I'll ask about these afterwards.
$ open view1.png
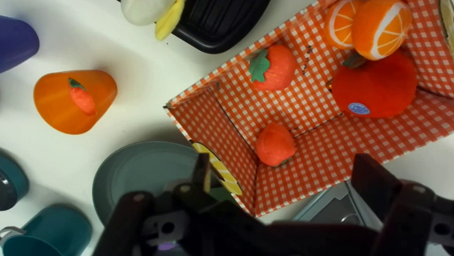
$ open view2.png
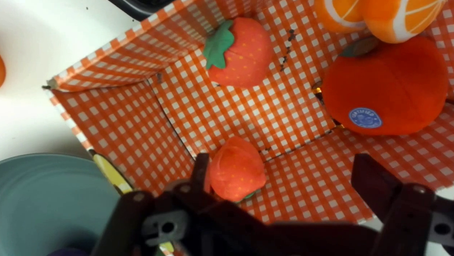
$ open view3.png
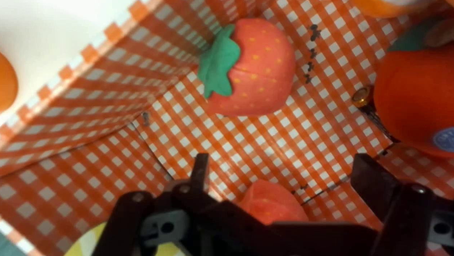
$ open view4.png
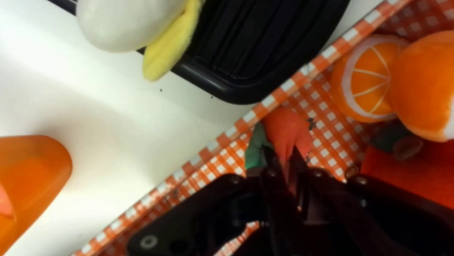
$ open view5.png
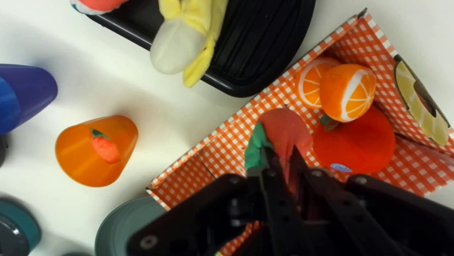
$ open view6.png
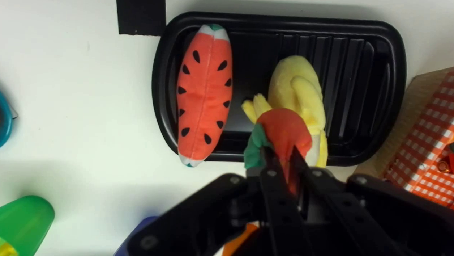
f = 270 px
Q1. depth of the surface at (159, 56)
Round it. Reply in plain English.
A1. The camera depth at the surface at (159, 56) is 27 centimeters.

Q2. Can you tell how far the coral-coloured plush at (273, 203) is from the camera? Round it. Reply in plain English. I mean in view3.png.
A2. Measured from the camera, the coral-coloured plush at (273, 203) is 16 centimeters away.

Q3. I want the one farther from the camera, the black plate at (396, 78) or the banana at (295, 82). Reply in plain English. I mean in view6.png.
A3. Comparing the banana at (295, 82) and the black plate at (396, 78), the more distant object is the black plate.

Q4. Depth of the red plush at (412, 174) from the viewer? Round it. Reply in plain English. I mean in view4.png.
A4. The red plush at (412, 174) lies at roughly 15 centimeters from the camera.

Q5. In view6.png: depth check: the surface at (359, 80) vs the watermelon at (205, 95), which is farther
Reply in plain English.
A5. In terms of distance to the camera, between the surface at (359, 80) and the watermelon at (205, 95) the larger belongs to the surface at (359, 80).

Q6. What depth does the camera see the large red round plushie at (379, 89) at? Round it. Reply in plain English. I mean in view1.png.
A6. The range from the camera to the large red round plushie at (379, 89) is 27 centimeters.

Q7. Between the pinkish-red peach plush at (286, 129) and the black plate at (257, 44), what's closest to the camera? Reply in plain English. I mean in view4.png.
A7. In the depth comparison of the pinkish-red peach plush at (286, 129) and the black plate at (257, 44), the closer one is the pinkish-red peach plush.

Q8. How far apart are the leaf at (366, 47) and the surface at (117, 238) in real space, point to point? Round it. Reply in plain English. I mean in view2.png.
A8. The segment joining the leaf at (366, 47) and the surface at (117, 238) has a length of 19 centimeters.

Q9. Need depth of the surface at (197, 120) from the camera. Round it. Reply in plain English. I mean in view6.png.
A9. From the lens, the surface at (197, 120) is about 25 centimeters away.

